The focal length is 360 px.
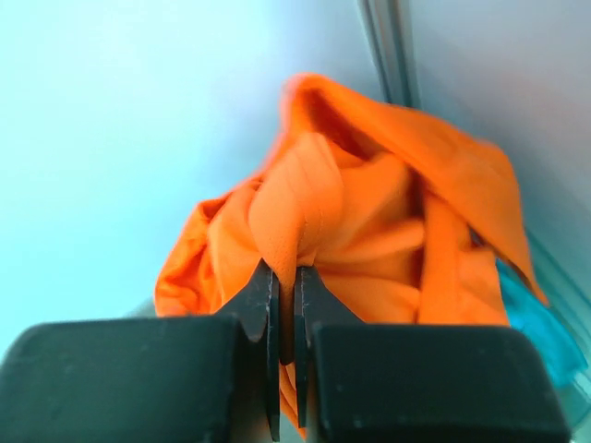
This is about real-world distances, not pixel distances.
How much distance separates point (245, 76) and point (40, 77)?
150 millimetres

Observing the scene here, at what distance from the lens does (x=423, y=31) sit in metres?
0.291

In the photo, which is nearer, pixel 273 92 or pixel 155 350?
pixel 155 350

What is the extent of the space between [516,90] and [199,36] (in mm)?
226

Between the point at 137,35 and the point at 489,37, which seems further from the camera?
the point at 137,35

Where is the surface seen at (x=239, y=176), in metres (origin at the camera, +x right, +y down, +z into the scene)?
(-0.065, -0.050, 0.411)

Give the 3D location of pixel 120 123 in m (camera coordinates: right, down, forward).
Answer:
(-0.145, -0.080, 0.295)

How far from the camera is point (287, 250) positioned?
12.0 cm

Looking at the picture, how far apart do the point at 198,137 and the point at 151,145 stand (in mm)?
42

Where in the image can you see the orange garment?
(369,231)

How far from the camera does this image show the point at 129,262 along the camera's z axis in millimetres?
441

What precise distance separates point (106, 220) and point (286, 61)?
0.788ft

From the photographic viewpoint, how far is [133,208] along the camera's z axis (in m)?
0.375

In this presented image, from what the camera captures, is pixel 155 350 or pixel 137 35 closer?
pixel 155 350

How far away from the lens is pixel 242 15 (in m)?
0.272

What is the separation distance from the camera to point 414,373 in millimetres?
31

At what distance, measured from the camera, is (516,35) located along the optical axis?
19.9cm

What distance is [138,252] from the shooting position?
43.3cm
